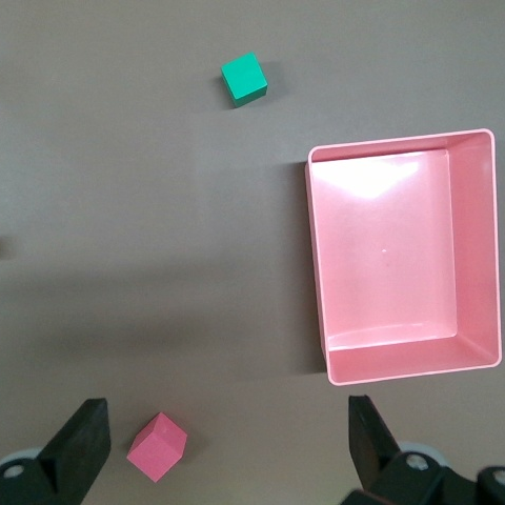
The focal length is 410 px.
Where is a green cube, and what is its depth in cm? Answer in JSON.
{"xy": [243, 74], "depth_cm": 54.3}
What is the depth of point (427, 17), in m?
0.585
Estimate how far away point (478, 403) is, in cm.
67.1
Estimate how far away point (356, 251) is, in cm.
63.3
